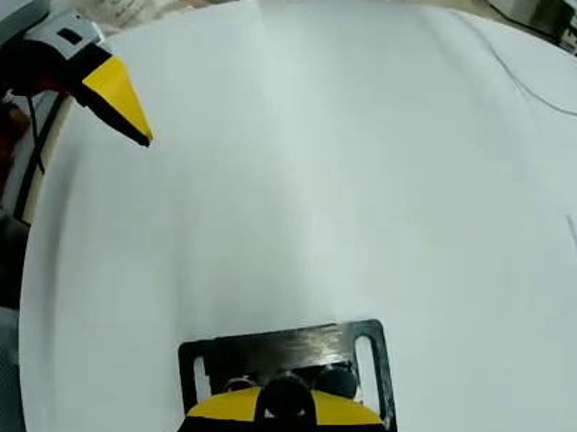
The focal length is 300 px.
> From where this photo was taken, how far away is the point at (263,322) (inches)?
7.5 inches
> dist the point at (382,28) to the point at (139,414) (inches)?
20.2 inches
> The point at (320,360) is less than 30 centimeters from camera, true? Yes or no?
yes
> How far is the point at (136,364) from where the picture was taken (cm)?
17.6 centimeters
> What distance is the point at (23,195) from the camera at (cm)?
105.6 centimeters
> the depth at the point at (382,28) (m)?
0.355 meters
